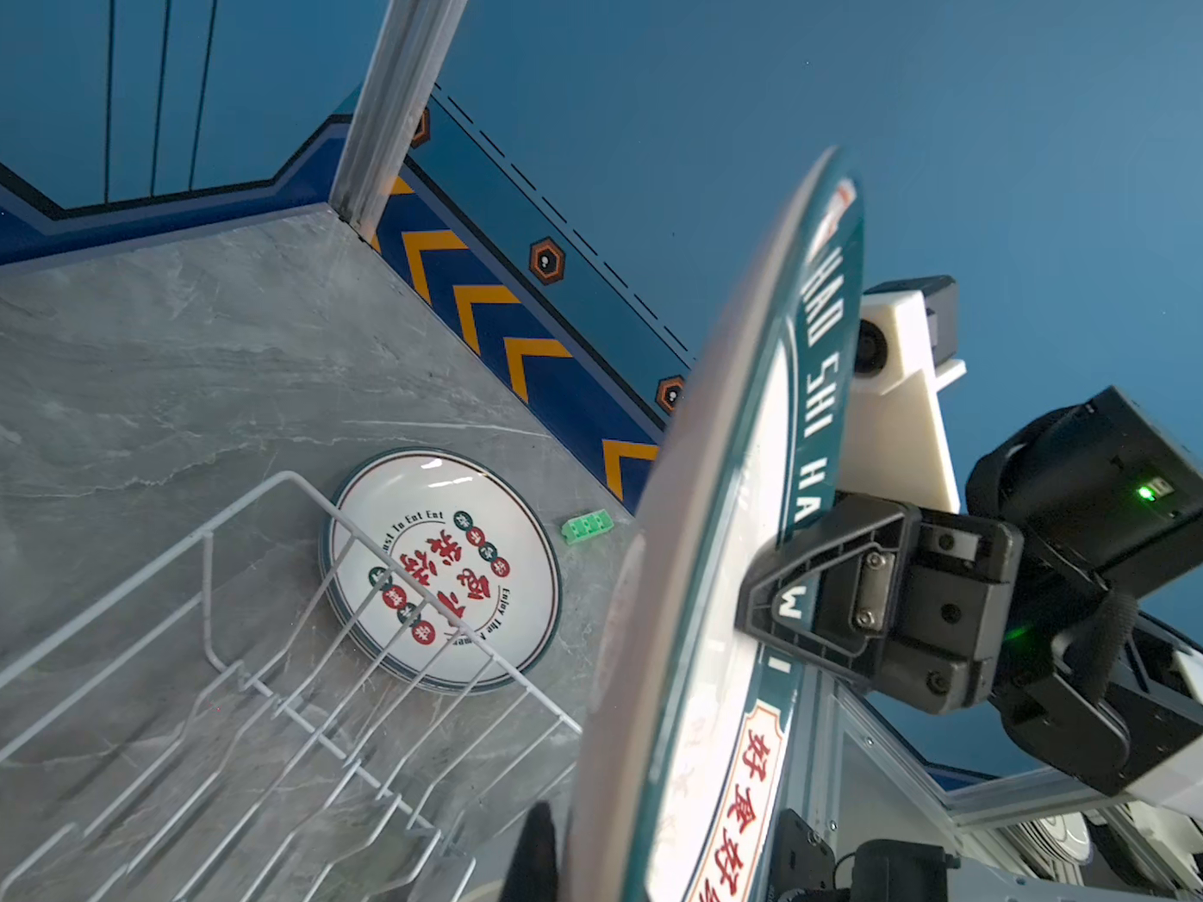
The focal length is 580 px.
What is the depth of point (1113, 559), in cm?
24.3
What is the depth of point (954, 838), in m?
0.721
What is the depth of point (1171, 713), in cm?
25.4
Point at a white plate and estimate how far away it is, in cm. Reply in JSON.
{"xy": [442, 514], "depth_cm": 48.7}
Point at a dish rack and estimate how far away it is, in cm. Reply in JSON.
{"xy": [177, 877], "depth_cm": 29.6}
